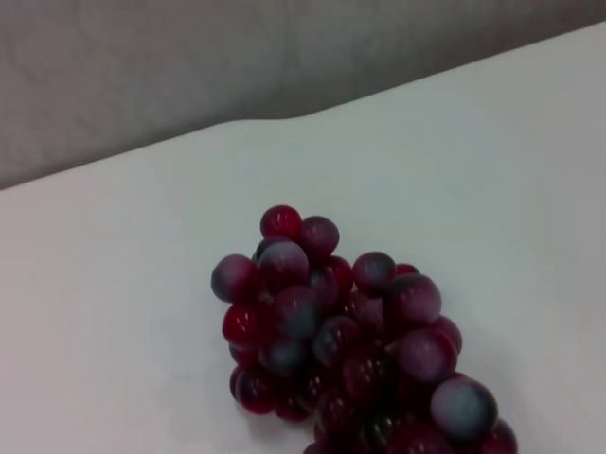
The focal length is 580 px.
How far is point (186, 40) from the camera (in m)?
0.36
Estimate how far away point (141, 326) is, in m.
0.27
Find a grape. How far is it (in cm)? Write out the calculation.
Position in the image: (341, 345)
Opposite edges: (321, 365), (350, 318)
Size in pixels = sqrt((350 - 321)^2 + (365 - 318)^2) = 55 px
Physical size ≈ 1.8 cm
Distance from the camera = focal length * physical size / size in pixels = 580 * 1.8 / 55 = 19.0 cm
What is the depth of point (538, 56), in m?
0.39
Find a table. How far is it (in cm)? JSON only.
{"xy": [142, 285], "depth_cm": 28.9}
